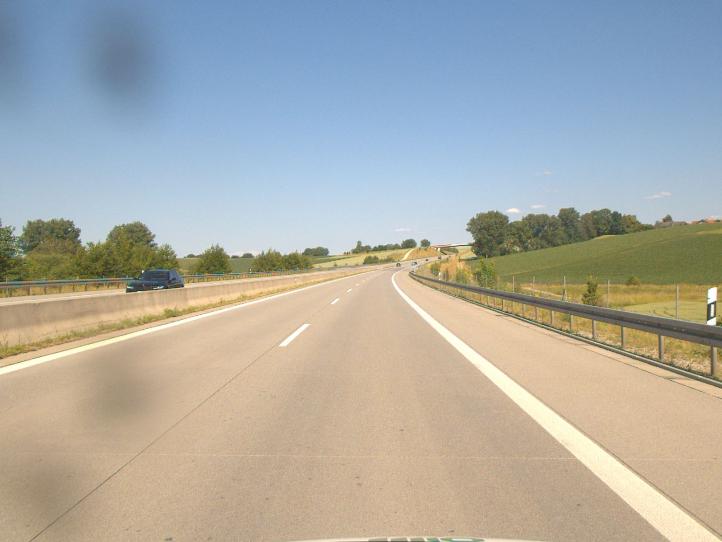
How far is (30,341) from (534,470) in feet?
36.4

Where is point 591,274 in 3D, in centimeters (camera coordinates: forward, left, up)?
(3974, -1273, -19)

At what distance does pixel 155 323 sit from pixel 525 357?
11298mm

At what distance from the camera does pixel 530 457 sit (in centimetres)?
603

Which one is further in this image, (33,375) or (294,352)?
(294,352)

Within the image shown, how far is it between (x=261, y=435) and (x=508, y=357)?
7206mm

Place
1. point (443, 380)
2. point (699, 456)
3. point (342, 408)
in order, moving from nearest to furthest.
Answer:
point (699, 456) → point (342, 408) → point (443, 380)

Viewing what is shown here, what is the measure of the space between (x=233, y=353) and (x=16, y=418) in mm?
5849

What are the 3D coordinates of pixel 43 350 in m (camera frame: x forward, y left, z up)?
(13.55, 5.80, -1.39)

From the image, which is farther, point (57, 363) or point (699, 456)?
point (57, 363)

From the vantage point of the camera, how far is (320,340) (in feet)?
52.3

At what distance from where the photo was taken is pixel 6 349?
12.7 m

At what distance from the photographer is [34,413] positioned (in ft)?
25.7

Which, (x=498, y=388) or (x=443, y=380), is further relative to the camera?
(x=443, y=380)

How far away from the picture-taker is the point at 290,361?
12172mm

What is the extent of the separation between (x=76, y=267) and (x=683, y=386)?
207 feet

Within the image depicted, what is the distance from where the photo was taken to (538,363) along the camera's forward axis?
12.2 m

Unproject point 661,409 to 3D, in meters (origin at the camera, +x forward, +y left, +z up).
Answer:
(8.12, -3.39, -1.49)

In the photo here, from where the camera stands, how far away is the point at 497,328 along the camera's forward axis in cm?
1940

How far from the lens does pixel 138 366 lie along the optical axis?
1155 cm

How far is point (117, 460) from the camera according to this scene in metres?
5.92

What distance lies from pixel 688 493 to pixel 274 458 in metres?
3.16

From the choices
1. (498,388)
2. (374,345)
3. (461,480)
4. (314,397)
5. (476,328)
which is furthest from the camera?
(476,328)
